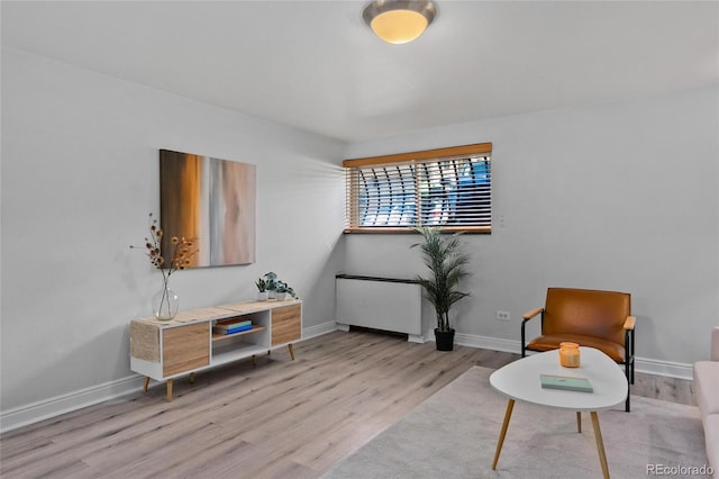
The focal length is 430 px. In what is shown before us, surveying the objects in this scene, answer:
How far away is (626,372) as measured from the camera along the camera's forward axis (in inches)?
118

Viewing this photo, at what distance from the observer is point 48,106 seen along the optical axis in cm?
298

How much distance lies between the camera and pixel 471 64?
3092 mm

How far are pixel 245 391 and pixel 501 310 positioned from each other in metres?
2.73

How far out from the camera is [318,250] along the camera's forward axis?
530 cm

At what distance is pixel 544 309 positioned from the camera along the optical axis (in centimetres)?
380

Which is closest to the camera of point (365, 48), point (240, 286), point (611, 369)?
point (611, 369)

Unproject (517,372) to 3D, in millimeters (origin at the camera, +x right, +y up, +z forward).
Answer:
(865, -729, 2359)

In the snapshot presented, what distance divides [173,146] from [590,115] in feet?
12.6

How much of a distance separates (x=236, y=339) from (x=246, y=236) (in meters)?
1.01

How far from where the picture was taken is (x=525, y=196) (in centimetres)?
446

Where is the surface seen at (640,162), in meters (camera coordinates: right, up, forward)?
(2.53, 0.69, 3.88)

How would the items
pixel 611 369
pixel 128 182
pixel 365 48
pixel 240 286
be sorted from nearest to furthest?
1. pixel 611 369
2. pixel 365 48
3. pixel 128 182
4. pixel 240 286

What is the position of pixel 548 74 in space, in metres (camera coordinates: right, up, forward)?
(1.46, 1.27, 3.31)

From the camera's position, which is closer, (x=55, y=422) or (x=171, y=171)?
(x=55, y=422)

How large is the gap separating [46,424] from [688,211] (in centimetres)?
516

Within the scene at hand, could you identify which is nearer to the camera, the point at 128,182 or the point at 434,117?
the point at 128,182

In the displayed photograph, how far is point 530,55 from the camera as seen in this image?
2.95 meters

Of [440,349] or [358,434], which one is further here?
[440,349]

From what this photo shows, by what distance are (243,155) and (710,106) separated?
4.18 metres

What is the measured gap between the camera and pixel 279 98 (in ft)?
12.7

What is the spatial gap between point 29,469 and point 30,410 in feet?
2.37

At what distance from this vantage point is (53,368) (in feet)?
9.87
